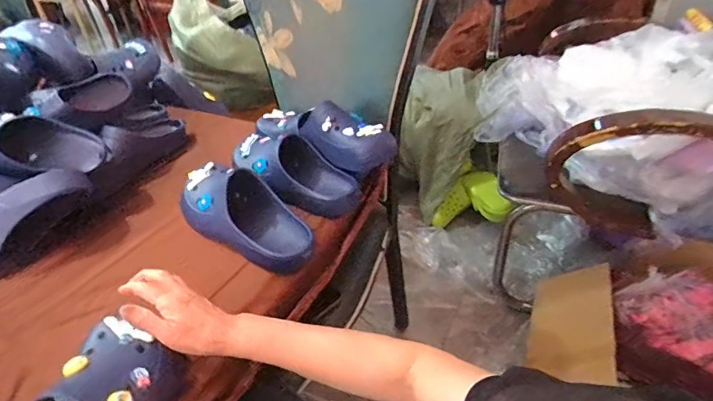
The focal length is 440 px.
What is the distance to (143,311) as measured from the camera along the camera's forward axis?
47.9cm

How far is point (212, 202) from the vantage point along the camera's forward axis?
69.8 cm

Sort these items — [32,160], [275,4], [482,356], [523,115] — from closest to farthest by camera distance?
[32,160] < [275,4] < [523,115] < [482,356]

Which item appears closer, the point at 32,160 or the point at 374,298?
the point at 32,160

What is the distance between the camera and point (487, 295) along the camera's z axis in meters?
1.33

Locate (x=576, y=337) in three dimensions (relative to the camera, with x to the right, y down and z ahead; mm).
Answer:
(467, 291, 941)

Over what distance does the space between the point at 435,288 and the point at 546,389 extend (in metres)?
1.07

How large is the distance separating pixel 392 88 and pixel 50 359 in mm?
678

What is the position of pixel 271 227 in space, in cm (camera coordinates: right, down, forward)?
(-13.5, 4.3, 70.4)

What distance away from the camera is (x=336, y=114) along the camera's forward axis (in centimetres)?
75.7

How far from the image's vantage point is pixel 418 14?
73.4cm

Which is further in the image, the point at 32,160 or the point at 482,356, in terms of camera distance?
the point at 482,356

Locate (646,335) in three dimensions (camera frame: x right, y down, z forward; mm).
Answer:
(581, 269, 888)

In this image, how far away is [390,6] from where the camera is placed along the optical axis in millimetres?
749

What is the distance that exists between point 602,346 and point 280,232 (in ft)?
2.21

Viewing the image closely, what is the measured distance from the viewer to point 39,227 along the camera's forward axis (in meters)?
0.72

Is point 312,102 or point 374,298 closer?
point 312,102

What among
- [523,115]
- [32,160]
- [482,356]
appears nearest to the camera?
[32,160]

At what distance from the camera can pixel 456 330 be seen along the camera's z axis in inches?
49.45

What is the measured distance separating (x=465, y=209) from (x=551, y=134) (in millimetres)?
580

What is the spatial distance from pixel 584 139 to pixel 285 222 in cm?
58.3

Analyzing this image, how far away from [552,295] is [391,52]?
69.7cm

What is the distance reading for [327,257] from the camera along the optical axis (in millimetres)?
735
